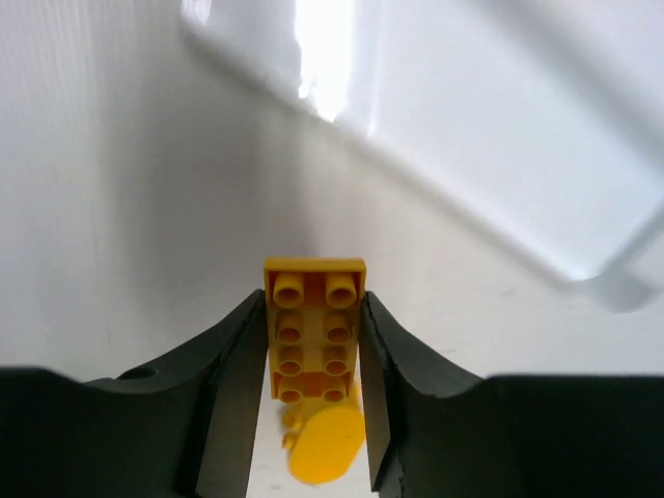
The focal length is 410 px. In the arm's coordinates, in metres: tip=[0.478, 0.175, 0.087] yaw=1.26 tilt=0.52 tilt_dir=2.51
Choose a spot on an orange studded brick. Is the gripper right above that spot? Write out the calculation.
Orange studded brick: pixel (314, 332)
Spot straight below the gripper: (315, 300)
Gap right in the image ≈ -0.001 m
Gap up in the image ≈ -0.006 m
Image right, in the arm's axes = (cos(yaw), sin(yaw)) = (cos(1.26), sin(1.26)) = (0.306, 0.952)
Image up, in the arm's axes = (-sin(yaw), cos(yaw)) = (-0.952, 0.306)
Move = gap right × image right + gap up × image up = -0.001 × (0.306, 0.952) + (-0.006) × (-0.952, 0.306) = (0.005, -0.003) m
Target = tip + move = (0.478, 0.175) + (0.005, -0.003) = (0.483, 0.172) m
Length of the move = √(0.005² + (-0.003)²) = 0.006 m
Lined up (within 0.02 m)? 0.006 < 0.02, so yes
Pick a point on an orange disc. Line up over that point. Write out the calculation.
Orange disc: pixel (327, 446)
Spot straight below the gripper: (315, 300)
Gap right in the image ≈ 0.011 m
Gap up in the image ≈ -0.120 m
Image right, in the arm's axes = (cos(yaw), sin(yaw)) = (cos(1.26), sin(1.26)) = (0.306, 0.952)
Image up, in the arm's axes = (-sin(yaw), cos(yaw)) = (-0.952, 0.306)
Move = gap right × image right + gap up × image up = 0.011 × (0.306, 0.952) + (-0.120) × (-0.952, 0.306) = (0.118, -0.026) m
Target = tip + move = (0.478, 0.175) + (0.118, -0.026) = (0.596, 0.149) m
Length of the move = √(0.118² + (-0.026)²) = 0.121 m
Lined up before moving (within 0.02 m)? 0.121 ≥ 0.02, so no
